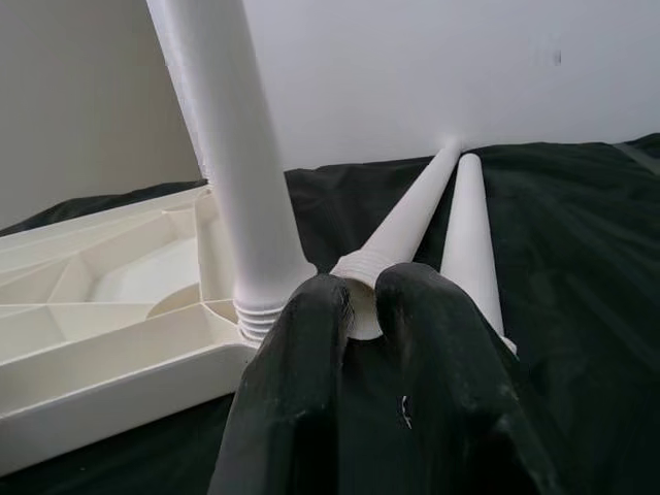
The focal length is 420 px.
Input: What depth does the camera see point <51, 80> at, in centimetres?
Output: 84.4 cm
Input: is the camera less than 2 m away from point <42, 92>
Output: Yes
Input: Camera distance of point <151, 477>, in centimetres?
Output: 17.1 cm
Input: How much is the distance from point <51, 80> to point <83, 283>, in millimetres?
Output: 729 mm
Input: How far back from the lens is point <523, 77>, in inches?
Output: 18.2 in
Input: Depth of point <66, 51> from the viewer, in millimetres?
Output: 841 mm
